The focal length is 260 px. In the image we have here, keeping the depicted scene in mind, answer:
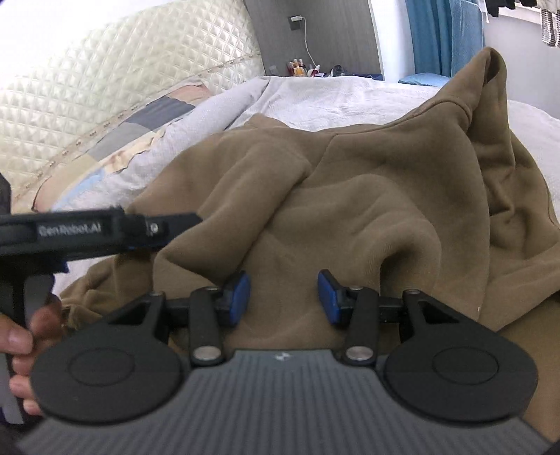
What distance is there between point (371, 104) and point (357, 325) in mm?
636

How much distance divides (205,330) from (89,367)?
3.6cm

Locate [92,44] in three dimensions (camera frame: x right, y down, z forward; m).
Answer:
(-0.660, -0.604, 0.558)

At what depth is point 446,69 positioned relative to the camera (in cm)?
147.7

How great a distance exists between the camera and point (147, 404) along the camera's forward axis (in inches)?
1.46

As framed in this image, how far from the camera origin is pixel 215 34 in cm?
89.1

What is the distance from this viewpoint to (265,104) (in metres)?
0.700

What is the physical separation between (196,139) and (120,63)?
1.786 ft

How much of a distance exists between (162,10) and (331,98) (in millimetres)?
785

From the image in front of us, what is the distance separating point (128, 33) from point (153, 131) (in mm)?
466

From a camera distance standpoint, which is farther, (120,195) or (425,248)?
(120,195)

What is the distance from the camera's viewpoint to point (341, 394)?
0.044m

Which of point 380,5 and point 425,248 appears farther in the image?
point 380,5

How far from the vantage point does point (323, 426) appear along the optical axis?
0.120 ft

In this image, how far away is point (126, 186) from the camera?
1.456 ft

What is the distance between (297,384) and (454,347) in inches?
1.67

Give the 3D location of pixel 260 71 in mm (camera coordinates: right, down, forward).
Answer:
(-112, -723, 1129)

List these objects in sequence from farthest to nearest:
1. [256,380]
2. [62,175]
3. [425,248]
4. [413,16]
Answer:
[413,16] > [62,175] > [425,248] > [256,380]

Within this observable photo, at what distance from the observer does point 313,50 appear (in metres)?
1.304

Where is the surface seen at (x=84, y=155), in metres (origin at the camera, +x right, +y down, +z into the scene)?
(-0.598, -0.192, 0.598)

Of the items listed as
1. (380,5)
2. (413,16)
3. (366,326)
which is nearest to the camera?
(366,326)

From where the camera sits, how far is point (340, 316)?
0.095 meters

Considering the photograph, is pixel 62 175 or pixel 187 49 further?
pixel 187 49
